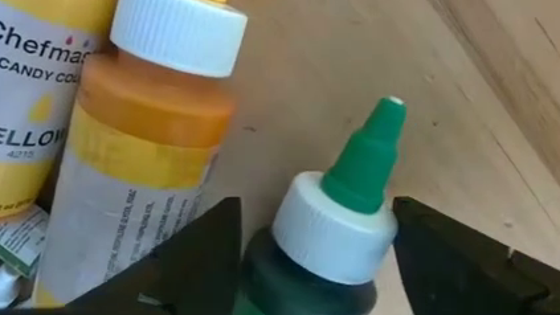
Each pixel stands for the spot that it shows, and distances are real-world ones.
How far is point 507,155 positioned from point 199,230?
0.080 m

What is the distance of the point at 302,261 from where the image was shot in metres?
0.095

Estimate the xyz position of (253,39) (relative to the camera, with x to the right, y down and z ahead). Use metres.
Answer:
(-0.007, -0.031, 0.110)

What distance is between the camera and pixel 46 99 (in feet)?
0.311

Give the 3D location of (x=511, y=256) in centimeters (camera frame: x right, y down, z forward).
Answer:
(4.1, 1.7, 7.5)

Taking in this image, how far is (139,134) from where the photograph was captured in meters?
0.087

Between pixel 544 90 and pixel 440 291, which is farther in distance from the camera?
pixel 544 90

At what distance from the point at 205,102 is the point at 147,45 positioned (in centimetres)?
1.6

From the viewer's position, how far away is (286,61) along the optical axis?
0.363 ft

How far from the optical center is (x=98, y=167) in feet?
0.294

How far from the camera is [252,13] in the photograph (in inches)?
4.26

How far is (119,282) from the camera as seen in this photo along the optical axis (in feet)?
0.214

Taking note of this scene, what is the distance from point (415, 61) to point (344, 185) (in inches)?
1.48

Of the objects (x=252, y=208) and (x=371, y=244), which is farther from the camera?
(x=252, y=208)

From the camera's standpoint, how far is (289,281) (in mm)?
94

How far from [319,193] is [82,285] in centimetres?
5.9

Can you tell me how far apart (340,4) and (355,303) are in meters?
0.071

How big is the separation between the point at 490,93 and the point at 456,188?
26 millimetres

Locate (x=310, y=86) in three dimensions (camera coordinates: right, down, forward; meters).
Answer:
(0.008, -0.019, 0.112)

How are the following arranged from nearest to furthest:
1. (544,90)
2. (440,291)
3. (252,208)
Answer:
1. (440,291)
2. (544,90)
3. (252,208)

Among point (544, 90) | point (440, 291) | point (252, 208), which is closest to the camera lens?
point (440, 291)

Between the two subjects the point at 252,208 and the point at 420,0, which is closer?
the point at 420,0

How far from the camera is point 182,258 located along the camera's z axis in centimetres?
7.3
